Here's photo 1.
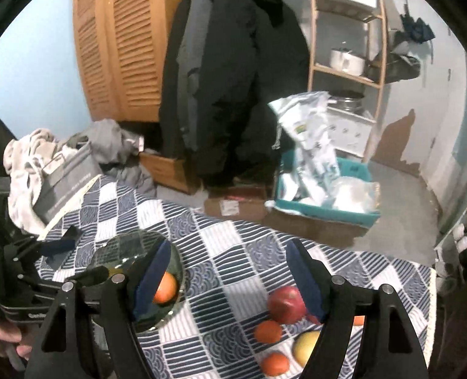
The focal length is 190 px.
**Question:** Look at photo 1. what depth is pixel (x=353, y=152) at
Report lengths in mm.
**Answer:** 650

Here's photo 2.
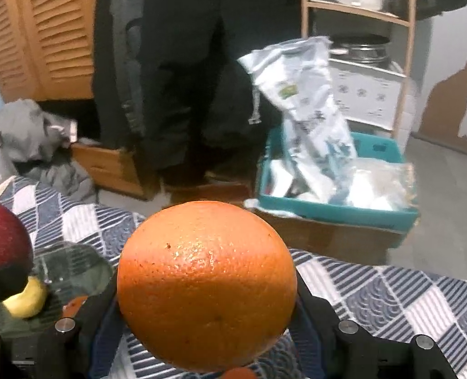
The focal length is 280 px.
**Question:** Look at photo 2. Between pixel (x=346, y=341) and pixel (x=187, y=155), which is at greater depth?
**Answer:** pixel (x=187, y=155)

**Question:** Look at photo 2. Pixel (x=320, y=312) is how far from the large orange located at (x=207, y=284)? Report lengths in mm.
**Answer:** 37

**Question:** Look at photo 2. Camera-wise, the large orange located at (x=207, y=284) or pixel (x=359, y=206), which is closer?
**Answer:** large orange located at (x=207, y=284)

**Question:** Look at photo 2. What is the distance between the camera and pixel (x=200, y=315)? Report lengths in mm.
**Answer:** 73

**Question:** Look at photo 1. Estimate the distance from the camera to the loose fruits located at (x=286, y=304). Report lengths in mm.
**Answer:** 253

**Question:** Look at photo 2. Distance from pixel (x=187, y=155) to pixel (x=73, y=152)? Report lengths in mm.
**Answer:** 585

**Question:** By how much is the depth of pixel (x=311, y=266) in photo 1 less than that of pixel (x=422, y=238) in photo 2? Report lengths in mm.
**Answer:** 810

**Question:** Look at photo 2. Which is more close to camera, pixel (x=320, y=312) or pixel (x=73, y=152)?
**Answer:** pixel (x=320, y=312)

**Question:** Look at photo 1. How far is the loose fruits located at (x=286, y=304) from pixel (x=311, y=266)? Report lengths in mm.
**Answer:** 231

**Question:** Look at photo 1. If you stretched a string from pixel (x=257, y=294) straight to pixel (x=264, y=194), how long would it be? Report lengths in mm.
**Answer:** 530

